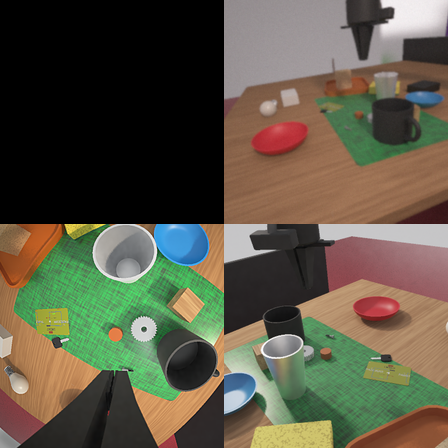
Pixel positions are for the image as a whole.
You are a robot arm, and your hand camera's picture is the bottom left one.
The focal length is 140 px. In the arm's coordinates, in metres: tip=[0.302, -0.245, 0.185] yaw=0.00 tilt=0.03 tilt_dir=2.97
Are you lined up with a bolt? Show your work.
Bolt: at (126, 369)
Going straight down, the gripper lands at: (127, 330)
Offset right in the image ≈ -0.001 m
Offset up in the image ≈ -0.078 m
Image right, in the arm's axes = (cos(yaw), sin(yaw)) = (cos(0.00), sin(0.00)) = (1.000, 0.000)
Image up, in the arm's axes = (-sin(yaw), cos(yaw)) = (0.000, 1.000)
Move = offset right × image right + offset up × image up = -0.001 × (1.000, 0.000) + (-0.078) × (0.000, 1.000) = (-0.001, -0.078) m
Target = tip + move = (0.302, -0.245) + (-0.001, -0.078) = (0.301, -0.323) m
Length of the move = √((-0.001)² + (-0.078)²) = 0.078 m
Lined up (within 0.02 m)? 0.078 ≥ 0.02, so no
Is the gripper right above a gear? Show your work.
Gear: at (145, 333)
Going straight down, the gripper lands at: (127, 330)
Offset right in the image ≈ 0.033 m
Offset up in the image ≈ -0.003 m
Image right, in the arm's axes = (cos(yaw), sin(yaw)) = (cos(0.00), sin(0.00)) = (1.000, 0.000)
Image up, in the arm's axes = (-sin(yaw), cos(yaw)) = (0.000, 1.000)
Move = offset right × image right + offset up × image up = 0.033 × (1.000, 0.000) + (-0.003) × (0.000, 1.000) = (0.033, -0.003) m
Target = tip + move = (0.302, -0.245) + (0.033, -0.003) = (0.335, -0.248) m
Length of the move = √(0.033² + (-0.003)²) = 0.033 m
Lined up (within 0.02 m)? 0.033 ≥ 0.02, so no
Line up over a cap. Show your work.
Cap: at (115, 334)
Going straight down, the gripper lands at: (127, 330)
Offset right in the image ≈ -0.018 m
Offset up in the image ≈ -0.005 m
Image right, in the arm's axes = (cos(yaw), sin(yaw)) = (cos(0.00), sin(0.00)) = (1.000, 0.000)
Image up, in the arm's axes = (-sin(yaw), cos(yaw)) = (0.000, 1.000)
Move = offset right × image right + offset up × image up = -0.018 × (1.000, 0.000) + (-0.005) × (0.000, 1.000) = (-0.018, -0.005) m
Target = tip + move = (0.302, -0.245) + (-0.018, -0.005) = (0.284, -0.250) m
Length of the move = √((-0.018)² + (-0.005)²) = 0.019 m
Lined up already (within 0.02 m)? 0.019 < 0.02, so yes
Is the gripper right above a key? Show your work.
Key: at (58, 342)
Going straight down, the gripper lands at: (127, 330)
Offset right in the image ≈ -0.142 m
Offset up in the image ≈ -0.029 m
Image right, in the arm's axes = (cos(yaw), sin(yaw)) = (cos(0.00), sin(0.00)) = (1.000, 0.000)
Image up, in the arm's axes = (-sin(yaw), cos(yaw)) = (0.000, 1.000)
Move = offset right × image right + offset up × image up = -0.142 × (1.000, 0.000) + (-0.029) × (0.000, 1.000) = (-0.142, -0.029) m
Target = tip + move = (0.302, -0.245) + (-0.142, -0.029) = (0.160, -0.274) m
Length of the move = √((-0.142)² + (-0.029)²) = 0.145 m
Lined up (within 0.02 m)? 0.145 ≥ 0.02, so no
